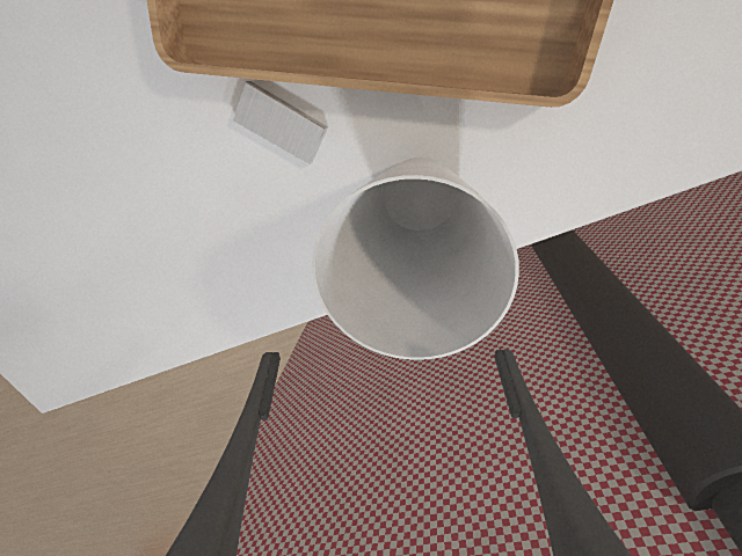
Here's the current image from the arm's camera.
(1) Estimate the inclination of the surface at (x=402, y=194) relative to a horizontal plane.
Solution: 0 degrees
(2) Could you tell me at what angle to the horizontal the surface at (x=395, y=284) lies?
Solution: 83 degrees
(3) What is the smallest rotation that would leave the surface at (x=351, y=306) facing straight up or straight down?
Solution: 84 degrees
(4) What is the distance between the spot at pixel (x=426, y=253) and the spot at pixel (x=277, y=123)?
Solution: 12.9 cm
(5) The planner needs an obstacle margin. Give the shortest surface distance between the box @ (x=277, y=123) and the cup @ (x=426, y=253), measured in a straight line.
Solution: 4.9 cm
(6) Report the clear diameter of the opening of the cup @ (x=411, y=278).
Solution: 8.1 cm
